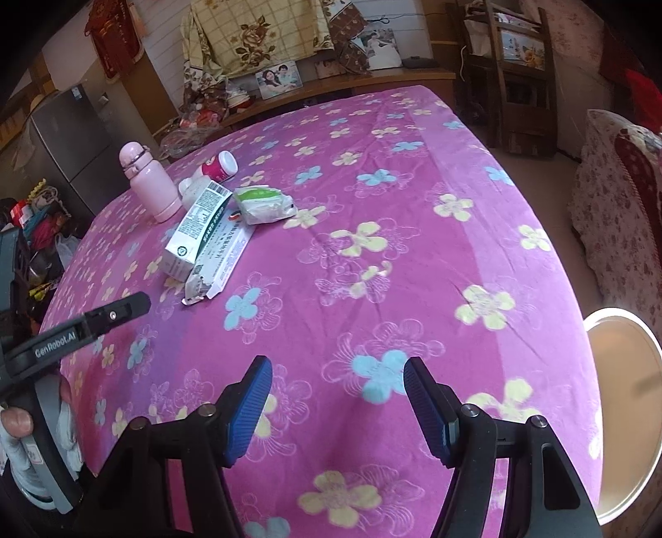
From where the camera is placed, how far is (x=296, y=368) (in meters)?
0.162

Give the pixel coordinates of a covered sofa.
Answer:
(612, 215)

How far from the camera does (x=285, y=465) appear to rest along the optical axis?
0.126m

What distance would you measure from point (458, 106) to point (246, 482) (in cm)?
181.8

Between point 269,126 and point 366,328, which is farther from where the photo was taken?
point 269,126

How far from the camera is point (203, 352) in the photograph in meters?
0.190

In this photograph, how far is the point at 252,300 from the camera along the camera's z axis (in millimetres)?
207

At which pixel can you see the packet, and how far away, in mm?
(219,261), 220 mm

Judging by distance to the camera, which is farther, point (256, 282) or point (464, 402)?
point (256, 282)

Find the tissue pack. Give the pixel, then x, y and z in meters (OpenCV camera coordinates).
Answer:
[265, 205], at (-0.068, -0.085, 0.233)

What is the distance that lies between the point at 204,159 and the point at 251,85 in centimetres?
109.0

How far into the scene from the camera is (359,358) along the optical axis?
155mm

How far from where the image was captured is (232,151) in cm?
49.2

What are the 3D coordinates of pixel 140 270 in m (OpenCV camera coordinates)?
(-0.305, -0.035, 0.313)

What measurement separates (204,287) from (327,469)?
176 mm

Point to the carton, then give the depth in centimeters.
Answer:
[195, 232], 22.9 centimeters

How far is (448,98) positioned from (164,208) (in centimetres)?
137.8

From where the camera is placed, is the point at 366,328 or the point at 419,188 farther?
the point at 419,188

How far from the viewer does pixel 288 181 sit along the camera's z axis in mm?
311

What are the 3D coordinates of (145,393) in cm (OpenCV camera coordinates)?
(-18.3, 9.8, 18.1)

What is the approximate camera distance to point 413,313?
163 mm
